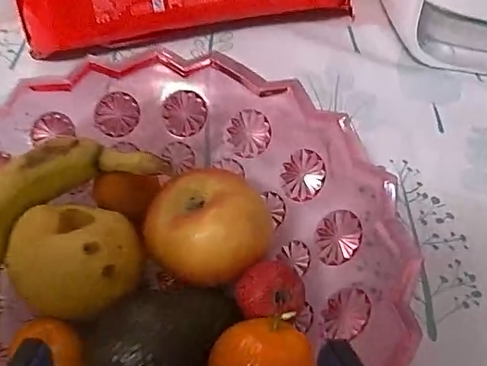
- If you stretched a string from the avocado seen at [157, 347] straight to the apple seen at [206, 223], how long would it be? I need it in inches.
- approx 2.4 in
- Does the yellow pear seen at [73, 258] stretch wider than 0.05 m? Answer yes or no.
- Yes.
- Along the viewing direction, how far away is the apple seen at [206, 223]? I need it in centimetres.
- The apple seen at [206, 223] sits about 22.0 cm away.
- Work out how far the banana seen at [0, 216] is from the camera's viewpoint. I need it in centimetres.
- It's 23.8 cm away.
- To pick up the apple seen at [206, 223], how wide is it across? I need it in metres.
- About 0.059 m, judging by the image.
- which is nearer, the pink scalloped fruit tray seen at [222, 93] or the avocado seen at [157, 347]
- The nearer one is the avocado.
